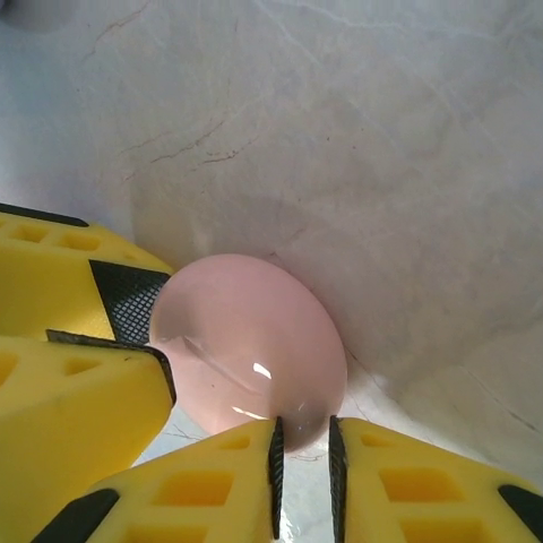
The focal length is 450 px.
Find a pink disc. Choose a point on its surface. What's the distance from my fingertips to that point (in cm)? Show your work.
Where the fingertips would meet: pixel (306, 440), depth ≈ 9.3 cm
Pink disc: pixel (250, 342), depth ≈ 9.0 cm
Forward = object depth − fingertip depth = 9.0 − 9.3 = -0.3 cm
Right of the fingertips ≈ -1.1 cm
Down from the fingertips ≈ -2.1 cm
Distance = √(forward² + right² + down²) = √((-0.3)² + (-1.1)² + (-2.1)²) = 2.4 cm
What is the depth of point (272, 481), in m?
0.073
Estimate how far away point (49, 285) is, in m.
0.106
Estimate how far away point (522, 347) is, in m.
0.076
